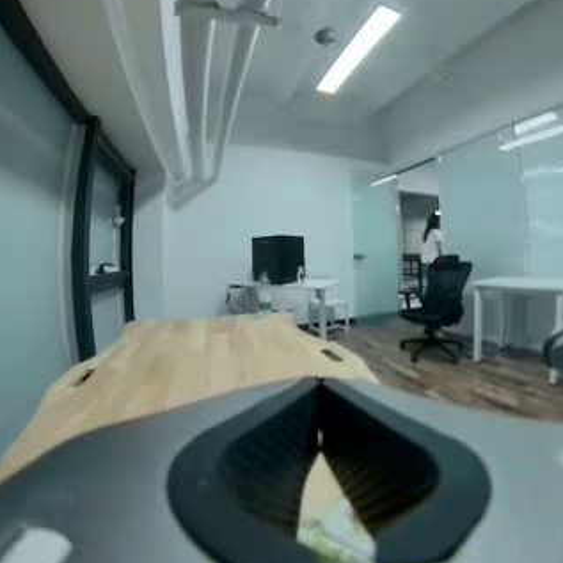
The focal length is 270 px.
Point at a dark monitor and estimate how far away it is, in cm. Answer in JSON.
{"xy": [277, 256], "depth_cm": 260.8}
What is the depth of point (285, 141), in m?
3.707
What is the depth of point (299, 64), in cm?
296.4
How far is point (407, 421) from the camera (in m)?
0.067
